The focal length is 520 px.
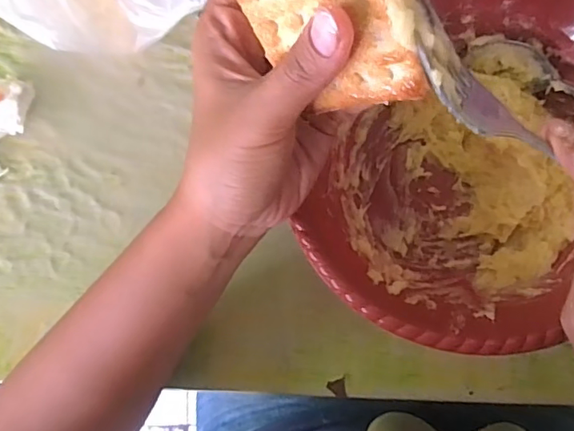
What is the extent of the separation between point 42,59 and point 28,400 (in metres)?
0.234

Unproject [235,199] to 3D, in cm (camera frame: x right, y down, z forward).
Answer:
(-2.1, -0.7, 23.1)

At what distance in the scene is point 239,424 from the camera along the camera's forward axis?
0.521 meters

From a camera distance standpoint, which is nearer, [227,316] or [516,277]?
[516,277]

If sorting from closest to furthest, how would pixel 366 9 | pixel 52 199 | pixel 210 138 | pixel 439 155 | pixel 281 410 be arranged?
pixel 366 9 → pixel 210 138 → pixel 439 155 → pixel 52 199 → pixel 281 410

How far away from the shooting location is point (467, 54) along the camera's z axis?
1.062 feet

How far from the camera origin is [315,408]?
1.643ft

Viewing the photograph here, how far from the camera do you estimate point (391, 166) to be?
34.1 centimetres

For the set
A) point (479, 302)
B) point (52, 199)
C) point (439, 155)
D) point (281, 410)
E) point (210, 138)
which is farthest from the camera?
point (281, 410)

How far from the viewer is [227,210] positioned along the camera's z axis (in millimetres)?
236

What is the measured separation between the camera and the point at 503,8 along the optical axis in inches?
11.62

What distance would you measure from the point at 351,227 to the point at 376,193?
0.039 metres

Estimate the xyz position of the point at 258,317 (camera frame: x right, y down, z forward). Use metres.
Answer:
(-0.018, 0.067, 0.350)

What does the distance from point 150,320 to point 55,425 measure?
77 millimetres

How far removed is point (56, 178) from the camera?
38.2 centimetres

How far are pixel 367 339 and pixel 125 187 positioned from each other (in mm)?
192

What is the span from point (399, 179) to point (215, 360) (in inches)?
6.61

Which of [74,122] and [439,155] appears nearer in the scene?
[439,155]

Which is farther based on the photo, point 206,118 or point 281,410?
point 281,410

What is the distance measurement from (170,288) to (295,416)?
0.943 feet

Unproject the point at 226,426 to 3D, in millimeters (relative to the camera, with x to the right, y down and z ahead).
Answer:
(-57, 209, 530)

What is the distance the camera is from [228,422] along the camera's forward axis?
0.531 m

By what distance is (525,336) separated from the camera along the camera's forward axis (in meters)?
0.250
